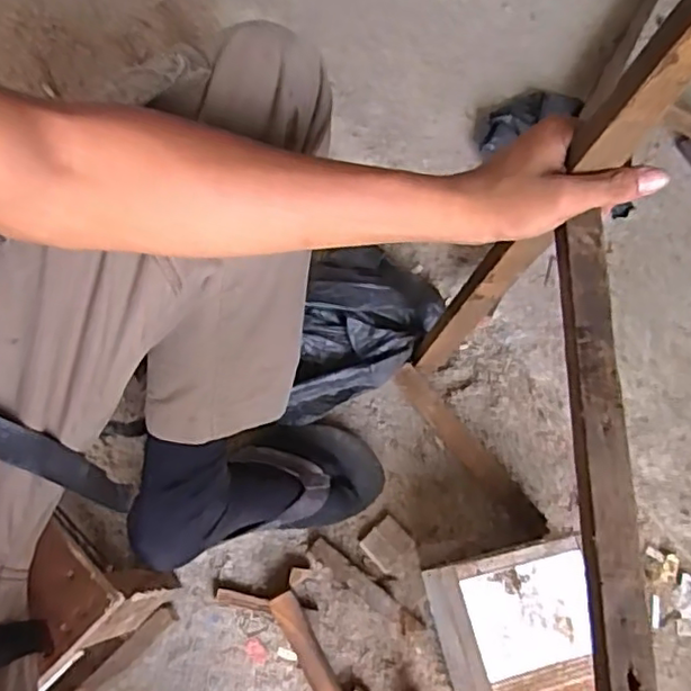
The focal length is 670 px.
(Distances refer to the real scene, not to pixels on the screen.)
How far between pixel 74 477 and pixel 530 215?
13.66 inches

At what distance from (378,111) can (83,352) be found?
0.584 meters

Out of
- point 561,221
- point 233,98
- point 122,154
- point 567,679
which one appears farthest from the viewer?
point 567,679

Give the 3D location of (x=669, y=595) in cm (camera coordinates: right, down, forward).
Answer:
(34.7, 26.6, 73.2)

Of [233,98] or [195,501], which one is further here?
[195,501]

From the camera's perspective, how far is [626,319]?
81.1 centimetres

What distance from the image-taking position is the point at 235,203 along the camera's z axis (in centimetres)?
38.4

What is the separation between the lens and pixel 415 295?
0.808 metres

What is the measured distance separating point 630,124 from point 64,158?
11.83 inches

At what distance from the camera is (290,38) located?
0.489m

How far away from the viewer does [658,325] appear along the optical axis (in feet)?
2.633

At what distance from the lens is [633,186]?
1.318ft

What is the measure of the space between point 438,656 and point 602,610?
420mm

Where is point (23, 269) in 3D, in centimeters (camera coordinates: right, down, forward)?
(-21.1, -5.1, 44.0)

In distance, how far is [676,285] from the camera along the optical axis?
0.826m

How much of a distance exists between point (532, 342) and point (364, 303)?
0.677 feet

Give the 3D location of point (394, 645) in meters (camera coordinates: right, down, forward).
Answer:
(0.051, 0.311, 0.713)

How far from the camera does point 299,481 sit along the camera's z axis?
0.688 meters

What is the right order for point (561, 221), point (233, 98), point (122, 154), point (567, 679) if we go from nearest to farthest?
point (122, 154)
point (561, 221)
point (233, 98)
point (567, 679)

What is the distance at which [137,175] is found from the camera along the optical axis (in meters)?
0.363

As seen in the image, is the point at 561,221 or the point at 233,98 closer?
the point at 561,221

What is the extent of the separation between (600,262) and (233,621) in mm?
532

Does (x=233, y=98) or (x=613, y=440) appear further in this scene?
(x=233, y=98)
